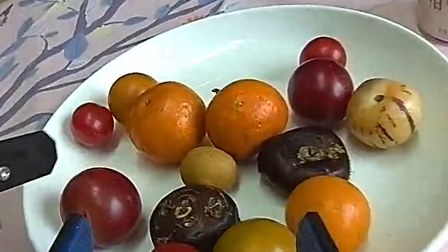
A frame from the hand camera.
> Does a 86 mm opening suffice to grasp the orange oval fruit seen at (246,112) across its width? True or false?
True
